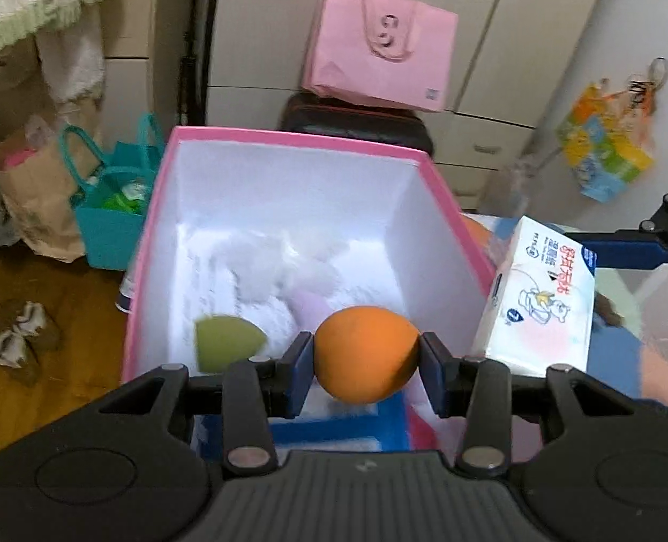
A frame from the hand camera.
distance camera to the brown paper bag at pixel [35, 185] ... 693 millimeters
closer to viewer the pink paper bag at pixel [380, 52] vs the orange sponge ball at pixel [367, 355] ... The orange sponge ball
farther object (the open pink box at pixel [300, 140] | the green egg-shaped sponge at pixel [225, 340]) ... The open pink box
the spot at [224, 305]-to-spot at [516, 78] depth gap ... 694 millimeters
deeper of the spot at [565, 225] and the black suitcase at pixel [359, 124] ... The spot at [565, 225]
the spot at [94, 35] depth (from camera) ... 741 millimeters
